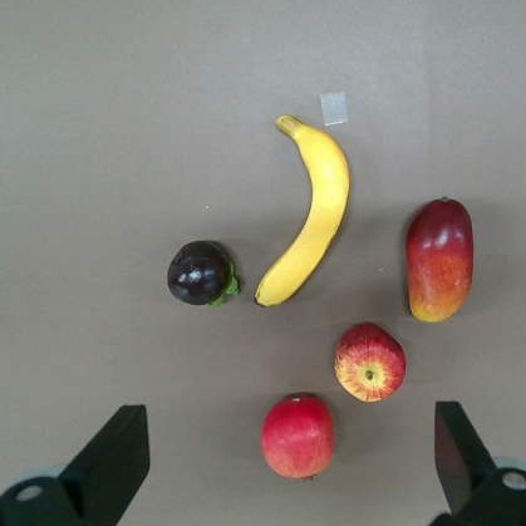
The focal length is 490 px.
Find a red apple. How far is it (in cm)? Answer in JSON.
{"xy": [369, 359], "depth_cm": 46.1}
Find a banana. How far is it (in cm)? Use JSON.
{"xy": [323, 156], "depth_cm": 45.2}
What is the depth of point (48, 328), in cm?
53.0
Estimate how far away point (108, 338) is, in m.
0.529
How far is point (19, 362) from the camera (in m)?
0.540
